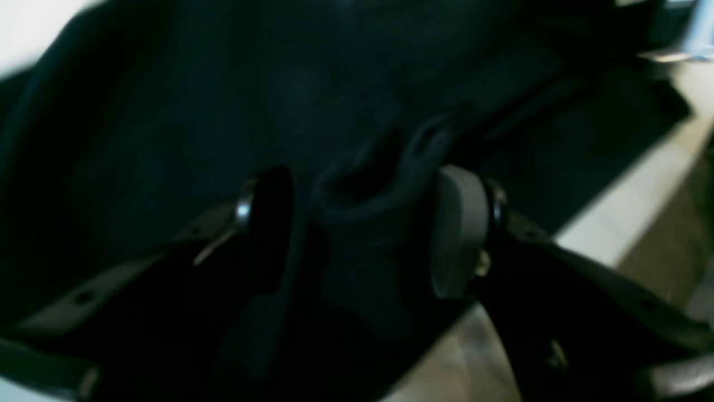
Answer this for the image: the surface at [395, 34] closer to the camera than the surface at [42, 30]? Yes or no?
No
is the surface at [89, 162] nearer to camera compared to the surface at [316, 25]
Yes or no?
Yes
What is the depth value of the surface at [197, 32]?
0.164 meters
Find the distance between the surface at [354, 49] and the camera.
0.187 meters
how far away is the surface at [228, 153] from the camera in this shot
0.168 meters
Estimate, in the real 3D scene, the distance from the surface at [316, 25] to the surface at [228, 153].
0.093 meters
